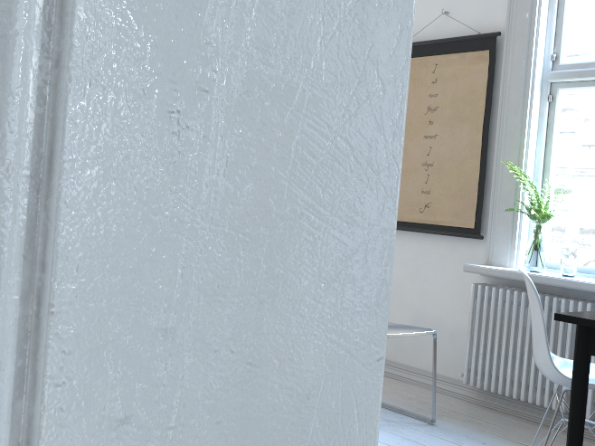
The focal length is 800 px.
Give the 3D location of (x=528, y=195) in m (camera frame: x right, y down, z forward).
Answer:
(1.22, -0.15, 4.35)

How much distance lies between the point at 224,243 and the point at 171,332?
28 millimetres

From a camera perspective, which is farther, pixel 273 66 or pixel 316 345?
pixel 316 345

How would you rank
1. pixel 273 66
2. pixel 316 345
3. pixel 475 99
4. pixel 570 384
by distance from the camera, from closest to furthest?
1. pixel 273 66
2. pixel 316 345
3. pixel 570 384
4. pixel 475 99

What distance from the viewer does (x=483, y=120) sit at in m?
4.48

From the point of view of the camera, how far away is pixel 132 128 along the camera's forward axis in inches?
7.8

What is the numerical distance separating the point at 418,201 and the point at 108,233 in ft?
15.3

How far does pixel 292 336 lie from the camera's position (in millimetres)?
239

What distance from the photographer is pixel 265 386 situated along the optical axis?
0.23 metres

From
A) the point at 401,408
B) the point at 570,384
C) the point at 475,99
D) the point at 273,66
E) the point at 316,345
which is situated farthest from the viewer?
the point at 475,99

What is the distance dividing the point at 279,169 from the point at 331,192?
2 cm

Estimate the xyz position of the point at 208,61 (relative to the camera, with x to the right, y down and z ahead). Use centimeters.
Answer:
(-2, -4, 21)

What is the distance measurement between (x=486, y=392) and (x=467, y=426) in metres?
0.52

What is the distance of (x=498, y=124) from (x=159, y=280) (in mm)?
4406

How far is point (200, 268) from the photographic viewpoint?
0.70ft

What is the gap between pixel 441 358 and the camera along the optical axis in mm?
4681

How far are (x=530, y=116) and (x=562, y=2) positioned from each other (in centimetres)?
62

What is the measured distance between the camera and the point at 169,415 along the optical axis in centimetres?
21

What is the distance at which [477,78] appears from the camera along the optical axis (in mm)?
4524

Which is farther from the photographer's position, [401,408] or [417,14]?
[417,14]

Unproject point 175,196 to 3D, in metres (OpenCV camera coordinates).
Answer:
(-0.03, -0.01, 0.21)

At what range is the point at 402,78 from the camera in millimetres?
263

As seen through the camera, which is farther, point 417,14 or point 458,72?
point 417,14
